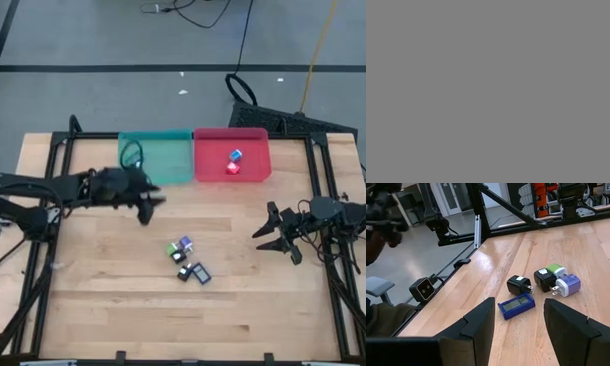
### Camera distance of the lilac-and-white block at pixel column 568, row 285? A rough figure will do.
From where the picture was taken, the lilac-and-white block at pixel column 568, row 285 is about 0.28 m away.

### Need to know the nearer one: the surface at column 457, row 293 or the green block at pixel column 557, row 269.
When the surface at column 457, row 293 and the green block at pixel column 557, row 269 are compared by distance to the camera, the closer is the green block at pixel column 557, row 269.

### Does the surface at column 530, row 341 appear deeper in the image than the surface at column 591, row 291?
No

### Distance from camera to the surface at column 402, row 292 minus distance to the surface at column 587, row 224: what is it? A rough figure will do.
Relative to the surface at column 587, row 224, the surface at column 402, row 292 is further back by 1.80 m.

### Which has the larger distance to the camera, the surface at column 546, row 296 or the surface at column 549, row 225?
Of the two, the surface at column 546, row 296 and the surface at column 549, row 225, the farther is the surface at column 549, row 225.

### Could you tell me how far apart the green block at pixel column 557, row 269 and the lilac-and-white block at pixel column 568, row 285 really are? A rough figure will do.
A string stretched from the green block at pixel column 557, row 269 to the lilac-and-white block at pixel column 568, row 285 would measure 0.05 m.

